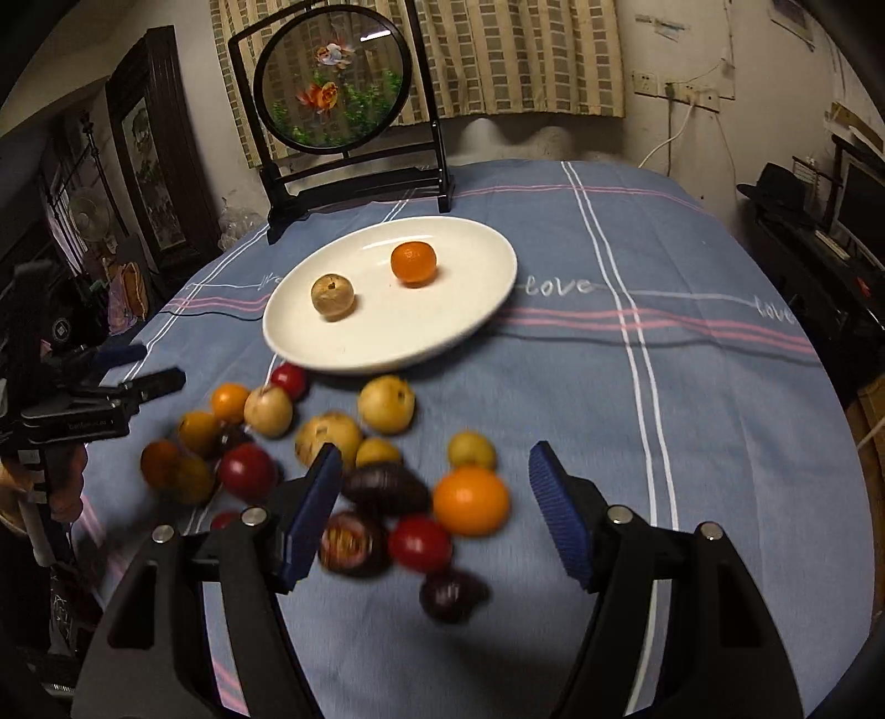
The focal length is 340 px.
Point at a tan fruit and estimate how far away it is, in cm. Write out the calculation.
Location: (332, 296)
Opposite edges: (313, 306), (352, 287)
Size in the image = sqrt((352 - 313)^2 + (306 - 287)^2) = 43 px
Actual size: about 4.3 cm
Distance = focal length * actual size / size in the image = 340 * 4.3 / 43 = 34.0 cm
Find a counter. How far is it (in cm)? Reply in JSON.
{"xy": [719, 443], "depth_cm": 16.4}
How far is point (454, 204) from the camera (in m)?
0.515
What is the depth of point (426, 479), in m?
0.200
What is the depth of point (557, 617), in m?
0.125
